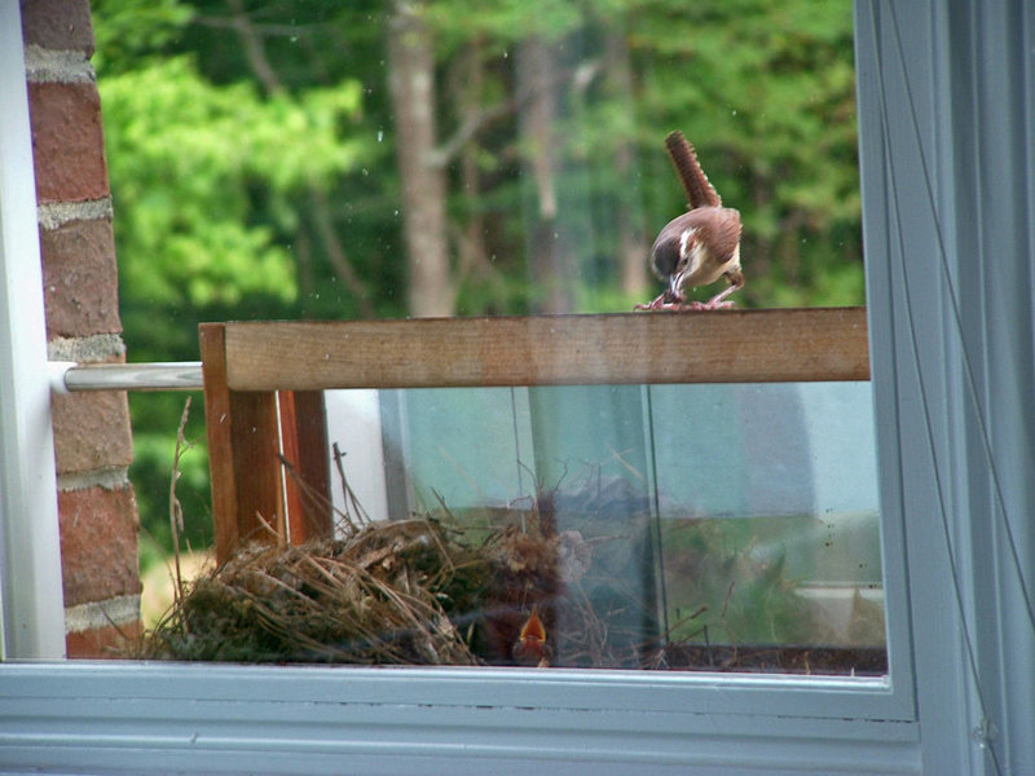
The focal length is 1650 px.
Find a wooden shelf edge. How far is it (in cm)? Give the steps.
Location: (549, 349)
Endpoints: (228, 355), (864, 344)
Apparent size = sqrt((864 - 228)^2 + (355 - 344)^2) = 636 px
True size ≈ 33.8 cm
Distance from the camera = focal length * true size / apparent size = 1650 * 33.8 / 636 = 87.7 cm
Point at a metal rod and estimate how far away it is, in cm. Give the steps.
Location: (133, 377)
Endpoints: (60, 378), (201, 375)
Apparent size = sqrt((201 - 60)^2 + (378 - 375)^2) = 141 px
True size ≈ 8.1 cm
Distance from the camera = focal length * true size / apparent size = 1650 * 8.1 / 141 = 94.8 cm
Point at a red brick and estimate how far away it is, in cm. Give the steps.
Location: (67, 142)
Endpoints: (60, 84), (75, 201)
Apparent size = sqrt((75 - 60)^2 + (201 - 84)^2) = 118 px
True size ≈ 6.8 cm
Distance from the camera = focal length * true size / apparent size = 1650 * 6.8 / 118 = 95.1 cm
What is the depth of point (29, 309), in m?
0.949
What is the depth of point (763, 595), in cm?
84.3
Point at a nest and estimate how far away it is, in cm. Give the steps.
Location: (400, 596)
Endpoints: (144, 639), (633, 596)
Apparent size = sqrt((633 - 144)^2 + (639 - 596)^2) = 491 px
True size ≈ 26.4 cm
Distance from the camera = focal length * true size / apparent size = 1650 * 26.4 / 491 = 88.7 cm
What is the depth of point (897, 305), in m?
0.771
